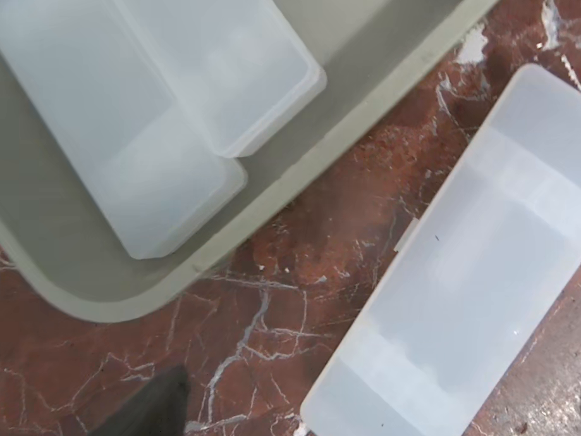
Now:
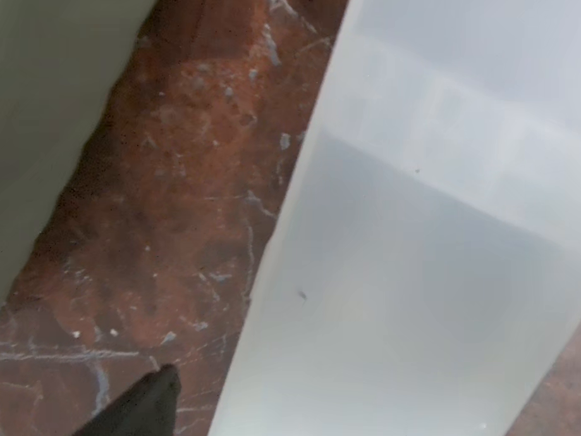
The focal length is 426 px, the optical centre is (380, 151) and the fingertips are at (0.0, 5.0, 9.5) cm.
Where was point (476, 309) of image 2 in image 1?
[519, 262]
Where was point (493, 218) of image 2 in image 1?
[535, 216]
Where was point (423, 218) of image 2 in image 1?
[503, 211]
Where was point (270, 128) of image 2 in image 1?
[422, 165]
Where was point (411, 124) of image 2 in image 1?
[505, 168]
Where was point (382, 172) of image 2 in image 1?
[488, 186]
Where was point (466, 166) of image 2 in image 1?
[527, 190]
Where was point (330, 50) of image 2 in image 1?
[473, 133]
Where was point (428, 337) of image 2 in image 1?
[493, 275]
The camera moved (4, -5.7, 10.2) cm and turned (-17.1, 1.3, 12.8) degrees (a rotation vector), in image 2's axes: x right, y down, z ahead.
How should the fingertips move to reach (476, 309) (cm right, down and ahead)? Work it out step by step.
Match in image 1: (519, 262)
Lens distortion: small
Without the rotation = (519, 262) rotated by (17.1, -1.3, -12.8) degrees = (512, 102)
Shift in y = 102 - 309 = -207 px
Pixels from centre = 102 - 151 = -49 px
Depth = (focal length · move down - pixels from centre · move ahead) / shift = (426 · (-5.7) - (-49) · 10.2) / (-207) = (-2428.2 - (-499.8)) / (-207) = -1928.4 / (-207) = 9.3 cm
Right of the camera ≈ 2.1 cm
Down from the camera ≈ 3.2 cm
Offset = (right, down, depth) - fingertips = (2.1, 3.2, 9.3) - (0.0, 5.0, 9.5) = (2.1, -1.8, -0.2) cm
If I closed now, would that point be between the fingertips? maybe
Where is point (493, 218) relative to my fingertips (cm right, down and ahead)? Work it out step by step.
Match in image 1: (535, 216)
Lens distortion: small
Without the rotation = (535, 216) rotated by (17.1, -1.3, -12.8) degrees = (522, 54)
Shift in y = 54 - 218 = -164 px
Pixels from centre = 54 - 151 = -97 px
Depth = (focal length · move down - pixels from centre · move ahead) / shift = (426 · (-5.7) - (-97) · 10.2) / (-164) = (-2428.2 - (-989.4)) / (-164) = -1438.8 / (-164) = 8.8 cm
Right of the camera = (x - centre x) · depth / focal length = (493 - 380) · 8.8 / 426 = 2.3 cm
Down from the camera = (y - centre y) · depth / focal length = (218 - 151) · 8.8 / 426 = 1.4 cm
Offset = (right, down, depth) - fingertips = (2.3, 1.4, 8.8) - (0.0, 5.0, 9.5) = (2.3, -3.6, -0.7) cm
If I closed now, would that point be between the fingertips? no
